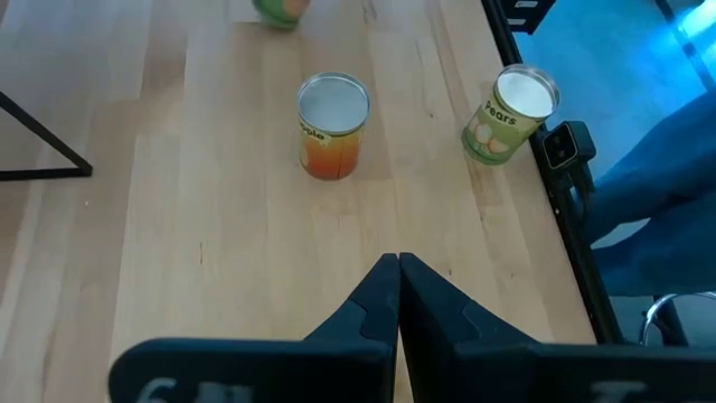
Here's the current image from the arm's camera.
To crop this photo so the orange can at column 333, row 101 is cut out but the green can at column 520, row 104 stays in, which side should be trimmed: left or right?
Left

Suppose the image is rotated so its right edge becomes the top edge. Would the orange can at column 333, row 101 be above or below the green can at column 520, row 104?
Below

